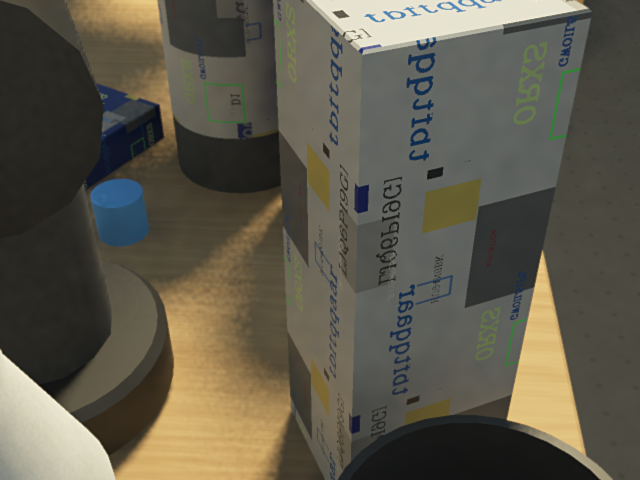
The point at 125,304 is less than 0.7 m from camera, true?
Yes.
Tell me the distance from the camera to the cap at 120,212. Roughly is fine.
0.46 m.
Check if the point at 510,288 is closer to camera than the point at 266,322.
Yes.
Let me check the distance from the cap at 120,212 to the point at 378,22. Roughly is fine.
0.28 m.
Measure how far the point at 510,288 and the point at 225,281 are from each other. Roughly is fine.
0.21 m.
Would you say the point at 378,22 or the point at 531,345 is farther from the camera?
The point at 531,345.
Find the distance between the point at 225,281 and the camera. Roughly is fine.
0.45 m.
